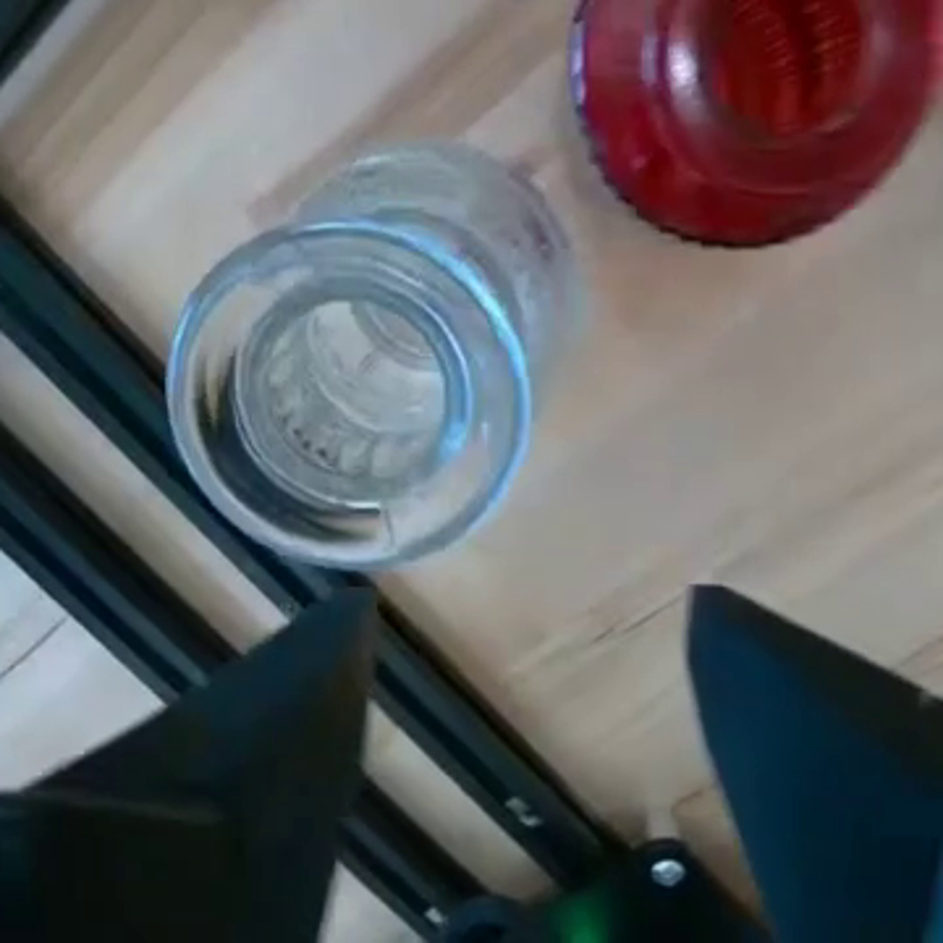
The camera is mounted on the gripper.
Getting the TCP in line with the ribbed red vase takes 2.9 centimeters to the right and 6.5 centimeters up.
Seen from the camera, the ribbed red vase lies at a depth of 11.5 centimeters.
